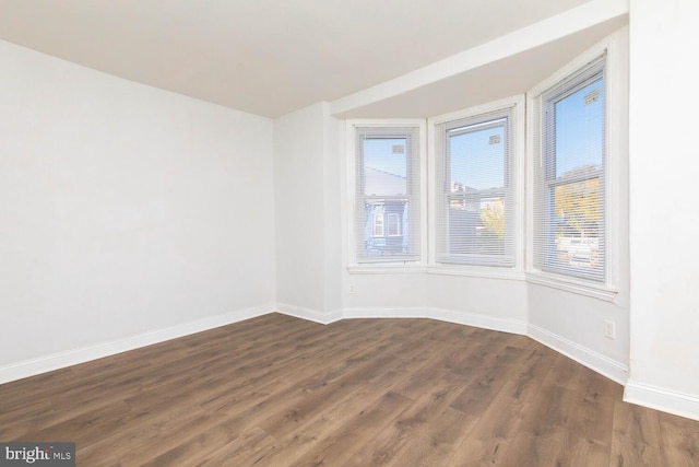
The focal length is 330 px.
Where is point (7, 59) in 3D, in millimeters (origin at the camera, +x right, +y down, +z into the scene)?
(-2658, -1348, 2541)

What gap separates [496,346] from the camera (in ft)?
10.1

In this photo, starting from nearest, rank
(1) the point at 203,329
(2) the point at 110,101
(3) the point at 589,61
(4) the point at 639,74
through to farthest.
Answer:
(4) the point at 639,74 → (3) the point at 589,61 → (2) the point at 110,101 → (1) the point at 203,329

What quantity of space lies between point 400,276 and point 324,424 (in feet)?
7.96

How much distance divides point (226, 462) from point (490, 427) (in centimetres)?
143

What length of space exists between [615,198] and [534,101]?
1362 mm

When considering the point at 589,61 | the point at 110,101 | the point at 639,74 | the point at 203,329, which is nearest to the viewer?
the point at 639,74

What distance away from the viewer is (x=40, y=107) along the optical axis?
269 centimetres

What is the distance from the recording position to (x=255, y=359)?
2.90 metres

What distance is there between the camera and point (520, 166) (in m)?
3.39

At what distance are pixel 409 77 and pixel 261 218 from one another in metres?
2.48

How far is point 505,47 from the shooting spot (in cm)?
262

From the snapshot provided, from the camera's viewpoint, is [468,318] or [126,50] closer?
[126,50]

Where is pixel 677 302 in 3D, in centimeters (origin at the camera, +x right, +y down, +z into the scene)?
(195, 41, 194)

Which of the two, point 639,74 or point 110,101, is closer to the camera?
point 639,74

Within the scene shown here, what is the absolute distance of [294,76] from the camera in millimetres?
3234

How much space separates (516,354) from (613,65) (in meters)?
2.36

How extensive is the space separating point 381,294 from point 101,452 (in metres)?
3.00

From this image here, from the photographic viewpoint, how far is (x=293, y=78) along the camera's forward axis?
3279 mm

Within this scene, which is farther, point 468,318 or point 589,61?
point 468,318

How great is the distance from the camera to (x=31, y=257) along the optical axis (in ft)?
8.65

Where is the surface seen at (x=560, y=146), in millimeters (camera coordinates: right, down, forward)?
(1902, -786, 2945)

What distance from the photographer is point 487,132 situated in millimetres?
3656
